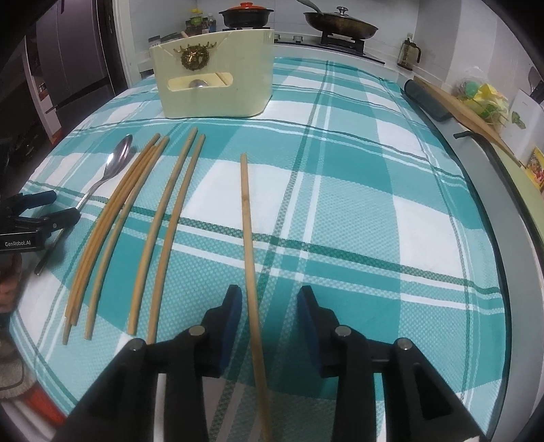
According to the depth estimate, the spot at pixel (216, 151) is 208 millimeters from the camera.
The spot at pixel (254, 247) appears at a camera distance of 141 millimeters.
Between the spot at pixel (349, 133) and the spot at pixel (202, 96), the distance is 198 millimeters.
